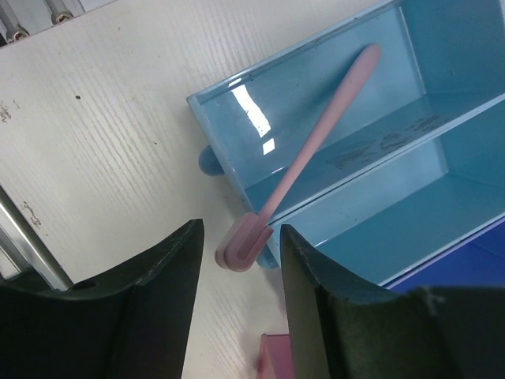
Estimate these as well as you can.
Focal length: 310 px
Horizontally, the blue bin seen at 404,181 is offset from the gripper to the right.
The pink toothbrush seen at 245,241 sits 0.7 centimeters from the gripper's fingertips.
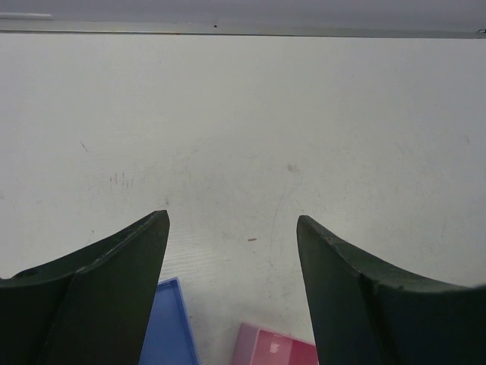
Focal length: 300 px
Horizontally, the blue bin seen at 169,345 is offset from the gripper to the left.
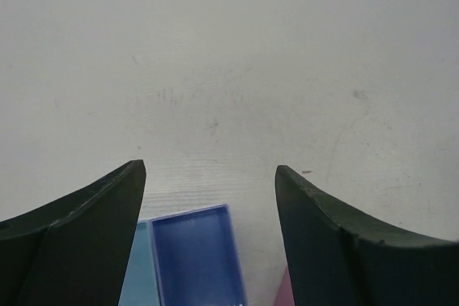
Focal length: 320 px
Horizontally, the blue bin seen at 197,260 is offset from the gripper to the left.
